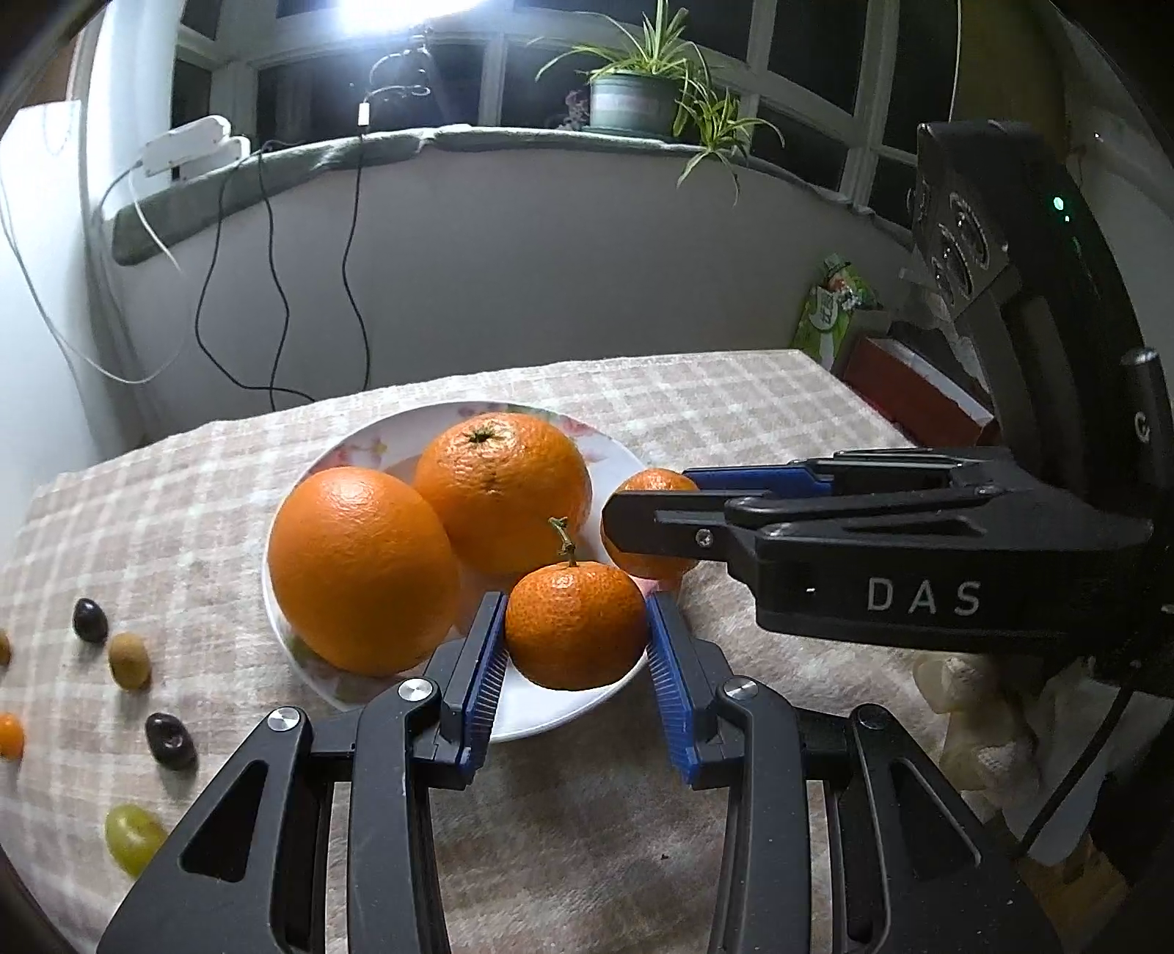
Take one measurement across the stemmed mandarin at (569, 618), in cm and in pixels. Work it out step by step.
Real size ≈ 3.5 cm
Endpoints: (523, 577), (628, 672)
Apparent size = √((628 − 523)² + (672 − 577)²) = 142 px
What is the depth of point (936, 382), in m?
0.645
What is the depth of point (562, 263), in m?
0.565
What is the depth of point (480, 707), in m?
0.079
